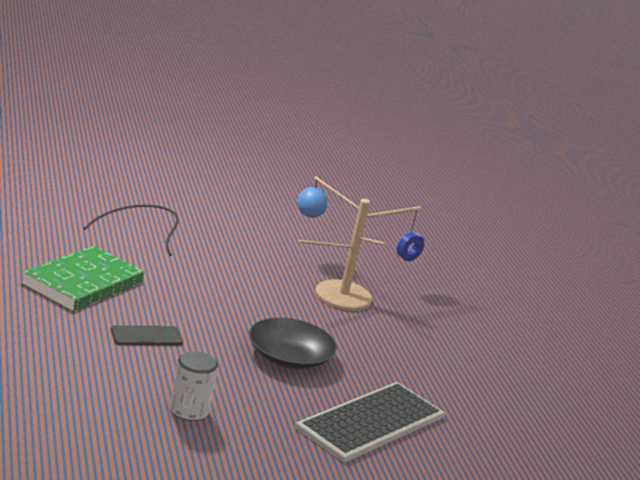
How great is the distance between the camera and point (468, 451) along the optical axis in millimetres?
2488

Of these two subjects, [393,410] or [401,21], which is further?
[401,21]

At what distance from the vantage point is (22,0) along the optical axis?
15.052 feet

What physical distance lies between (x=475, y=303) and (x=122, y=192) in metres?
0.925

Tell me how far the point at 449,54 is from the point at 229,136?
5.141 feet

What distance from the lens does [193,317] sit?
275.1 centimetres

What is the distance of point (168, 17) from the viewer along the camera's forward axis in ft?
15.614

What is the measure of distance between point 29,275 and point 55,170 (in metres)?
0.642

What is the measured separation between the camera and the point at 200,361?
2377 mm

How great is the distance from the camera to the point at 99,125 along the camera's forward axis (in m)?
3.646

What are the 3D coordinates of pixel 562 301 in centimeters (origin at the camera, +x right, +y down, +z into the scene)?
(59.8, 15.2, 319.5)

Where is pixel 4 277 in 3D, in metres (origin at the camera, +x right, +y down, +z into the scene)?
(-0.668, 0.079, 2.745)

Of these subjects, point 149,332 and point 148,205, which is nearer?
point 149,332

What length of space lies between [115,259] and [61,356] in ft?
1.313

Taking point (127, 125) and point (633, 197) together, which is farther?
point (633, 197)

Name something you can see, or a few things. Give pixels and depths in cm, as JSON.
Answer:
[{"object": "bowl", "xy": [292, 342], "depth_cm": 272.8}, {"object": "phone", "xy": [146, 335], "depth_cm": 262.7}]

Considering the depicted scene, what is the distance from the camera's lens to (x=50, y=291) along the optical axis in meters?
2.696

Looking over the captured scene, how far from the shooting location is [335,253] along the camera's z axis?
10.450 ft
